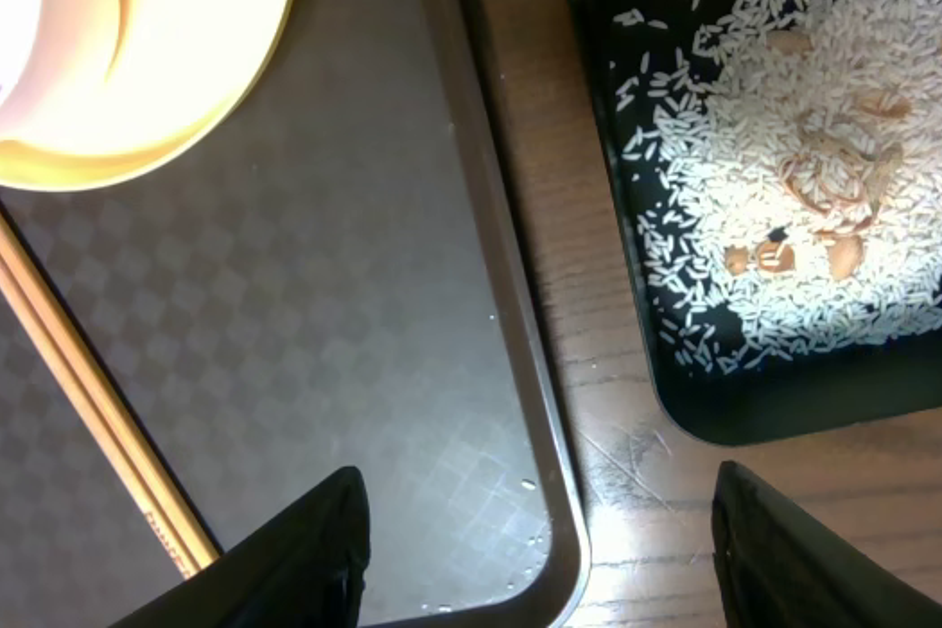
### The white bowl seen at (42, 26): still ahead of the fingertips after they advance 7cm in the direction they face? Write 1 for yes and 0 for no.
1

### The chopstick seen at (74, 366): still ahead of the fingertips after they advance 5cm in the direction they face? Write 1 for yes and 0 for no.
1

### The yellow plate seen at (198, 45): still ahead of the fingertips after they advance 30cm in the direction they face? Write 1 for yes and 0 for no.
0

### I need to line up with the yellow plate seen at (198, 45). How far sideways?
That's 0.120m left.

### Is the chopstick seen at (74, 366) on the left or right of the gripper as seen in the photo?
Going by the photo, left.

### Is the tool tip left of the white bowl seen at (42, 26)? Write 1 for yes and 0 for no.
0

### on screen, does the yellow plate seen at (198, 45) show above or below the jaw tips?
In the photo, the yellow plate seen at (198, 45) is above the jaw tips.

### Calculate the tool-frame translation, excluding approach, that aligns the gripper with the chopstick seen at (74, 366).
The gripper should go 0.186m left and 0.050m down.

